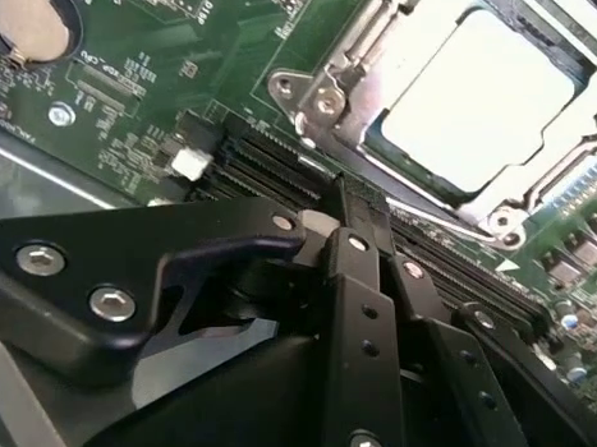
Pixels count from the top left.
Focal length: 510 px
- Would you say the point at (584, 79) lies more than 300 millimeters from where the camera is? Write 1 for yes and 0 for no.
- 0
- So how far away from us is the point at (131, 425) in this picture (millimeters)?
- 62 millimeters
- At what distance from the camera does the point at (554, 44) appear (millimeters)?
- 137 millimeters
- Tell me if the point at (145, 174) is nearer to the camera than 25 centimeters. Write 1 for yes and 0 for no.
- 1
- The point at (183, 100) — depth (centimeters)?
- 15.7 centimeters
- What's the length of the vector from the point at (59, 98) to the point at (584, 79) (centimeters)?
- 15.6 centimeters
